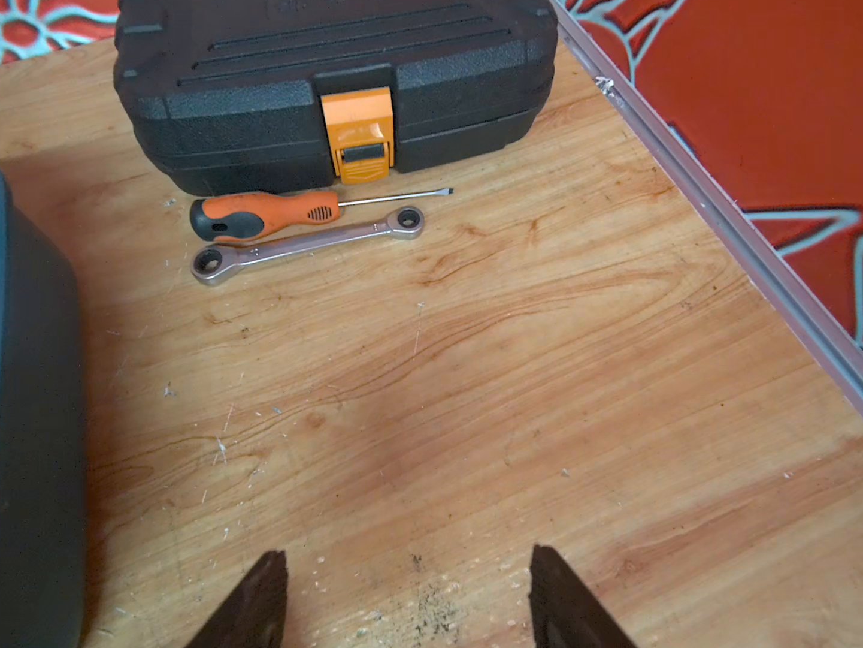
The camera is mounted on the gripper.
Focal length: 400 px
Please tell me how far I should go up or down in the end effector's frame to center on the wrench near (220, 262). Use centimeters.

2.3 centimeters up

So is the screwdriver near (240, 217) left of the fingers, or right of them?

Left

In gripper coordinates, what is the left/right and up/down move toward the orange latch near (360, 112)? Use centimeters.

2.9 centimeters to the left, then 9.5 centimeters up

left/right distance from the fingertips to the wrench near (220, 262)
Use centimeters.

11.2 centimeters to the left

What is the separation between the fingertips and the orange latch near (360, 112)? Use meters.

Approx. 0.204 meters

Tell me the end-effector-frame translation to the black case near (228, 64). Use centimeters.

9.7 centimeters to the left, then 11.5 centimeters up, then 18.3 centimeters forward

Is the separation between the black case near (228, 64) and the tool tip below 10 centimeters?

No

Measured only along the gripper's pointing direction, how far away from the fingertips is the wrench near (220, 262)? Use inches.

Approx. 6.5 inches

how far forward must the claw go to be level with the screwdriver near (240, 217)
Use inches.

Approx. 6.7 inches

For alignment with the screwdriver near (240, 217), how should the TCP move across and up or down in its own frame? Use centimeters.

9.9 centimeters to the left, then 4.5 centimeters up

